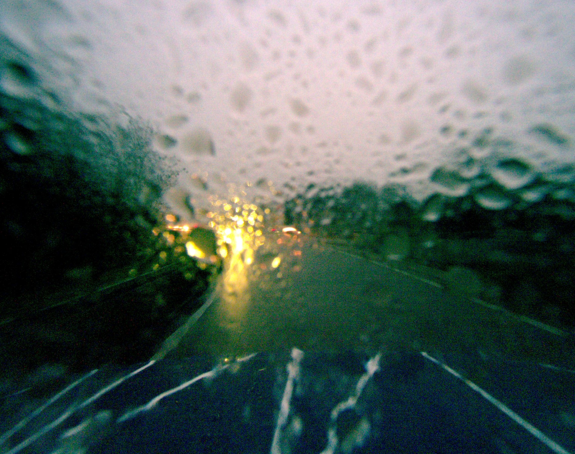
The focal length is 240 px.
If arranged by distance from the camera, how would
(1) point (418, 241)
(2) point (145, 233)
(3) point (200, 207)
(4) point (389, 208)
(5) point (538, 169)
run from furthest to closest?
(5) point (538, 169), (4) point (389, 208), (2) point (145, 233), (3) point (200, 207), (1) point (418, 241)

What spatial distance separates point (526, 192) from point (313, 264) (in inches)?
1747

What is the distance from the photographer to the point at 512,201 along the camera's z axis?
116 ft

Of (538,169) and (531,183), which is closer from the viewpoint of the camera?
(531,183)

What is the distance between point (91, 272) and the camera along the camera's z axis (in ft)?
41.9

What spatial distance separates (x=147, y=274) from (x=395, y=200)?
57069mm

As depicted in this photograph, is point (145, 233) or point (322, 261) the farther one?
point (145, 233)

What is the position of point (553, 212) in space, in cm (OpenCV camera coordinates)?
(3414, -186, 2965)

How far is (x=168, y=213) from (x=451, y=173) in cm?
4637

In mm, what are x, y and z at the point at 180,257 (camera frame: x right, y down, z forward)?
(-4161, 1213, 9807)

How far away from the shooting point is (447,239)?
7556 millimetres

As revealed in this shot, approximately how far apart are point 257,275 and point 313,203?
68.0 m

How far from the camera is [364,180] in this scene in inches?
2352

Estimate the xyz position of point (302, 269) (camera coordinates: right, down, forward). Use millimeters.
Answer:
(560, 1564, 8950)

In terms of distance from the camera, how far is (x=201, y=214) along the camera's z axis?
944 centimetres

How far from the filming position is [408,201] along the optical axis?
62874 mm

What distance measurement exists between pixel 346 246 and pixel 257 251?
19.2 ft

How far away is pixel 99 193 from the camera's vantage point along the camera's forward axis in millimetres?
13310

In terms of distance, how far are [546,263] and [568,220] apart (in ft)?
107

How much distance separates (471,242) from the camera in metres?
7.37

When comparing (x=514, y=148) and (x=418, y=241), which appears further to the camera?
(x=514, y=148)

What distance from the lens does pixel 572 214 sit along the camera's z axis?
92.2ft

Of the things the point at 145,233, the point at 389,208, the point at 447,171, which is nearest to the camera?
the point at 145,233
